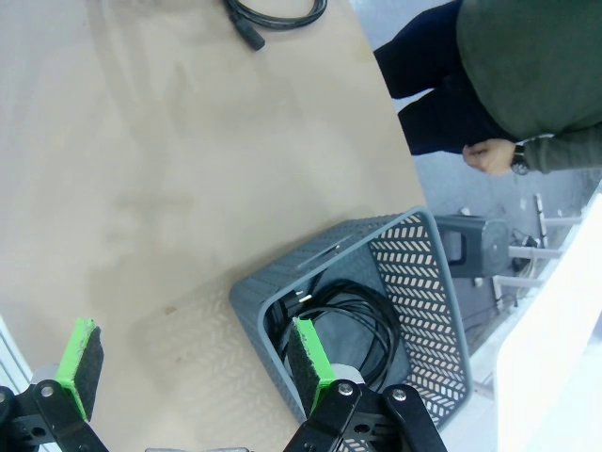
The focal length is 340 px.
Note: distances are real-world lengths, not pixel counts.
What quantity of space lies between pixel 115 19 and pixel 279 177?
36.2 centimetres

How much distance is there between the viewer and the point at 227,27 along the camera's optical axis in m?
0.389

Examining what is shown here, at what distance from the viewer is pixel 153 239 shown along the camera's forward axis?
0.380m

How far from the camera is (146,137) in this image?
385 millimetres

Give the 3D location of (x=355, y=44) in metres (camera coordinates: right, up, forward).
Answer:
(0.076, 0.246, 0.389)

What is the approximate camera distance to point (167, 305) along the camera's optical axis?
37.8 cm

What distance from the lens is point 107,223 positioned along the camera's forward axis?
0.379 metres

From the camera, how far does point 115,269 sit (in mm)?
377

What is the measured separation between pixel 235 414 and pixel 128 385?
0.142 m

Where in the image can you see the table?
(273, 14)

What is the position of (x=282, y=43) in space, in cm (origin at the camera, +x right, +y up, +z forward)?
(-1.6, 24.4, 38.8)

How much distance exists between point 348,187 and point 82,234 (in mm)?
330

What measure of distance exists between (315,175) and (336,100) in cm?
9.7

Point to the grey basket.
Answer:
(414, 282)

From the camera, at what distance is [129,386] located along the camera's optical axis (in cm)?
37.2

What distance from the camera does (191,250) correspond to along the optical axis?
38.0 centimetres
